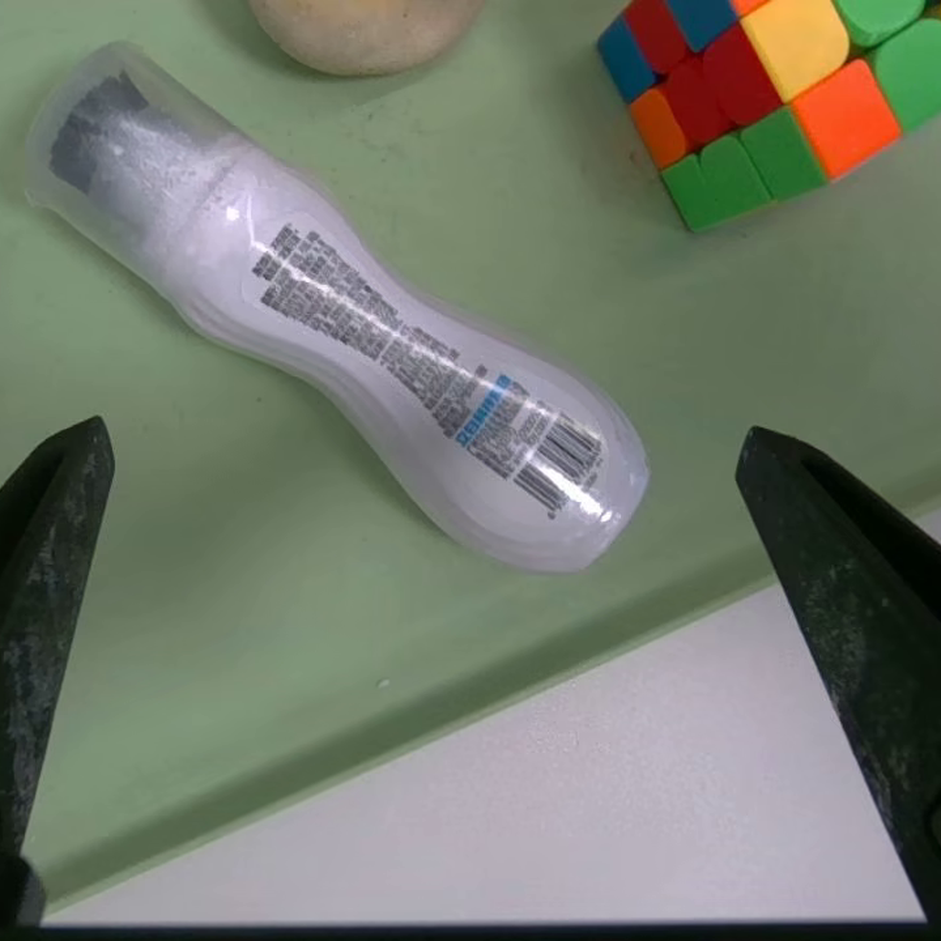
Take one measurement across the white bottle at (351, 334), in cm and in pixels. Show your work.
Physical size ≈ 15.2 cm
Endpoints: (43, 107), (618, 532)
Apparent size = √((618 - 43)² + (532 - 107)²) = 715 px
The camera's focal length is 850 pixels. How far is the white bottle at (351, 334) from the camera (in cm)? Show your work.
Depth = focal length · physical size / apparent size = 850 · 15.2 / 715 = 18.1 cm
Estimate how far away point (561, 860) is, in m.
0.235
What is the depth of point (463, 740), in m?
0.230
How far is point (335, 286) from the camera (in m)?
0.176
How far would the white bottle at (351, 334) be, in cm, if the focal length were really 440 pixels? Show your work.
Depth = focal length · physical size / apparent size = 440 · 15.2 / 715 = 9.4 cm
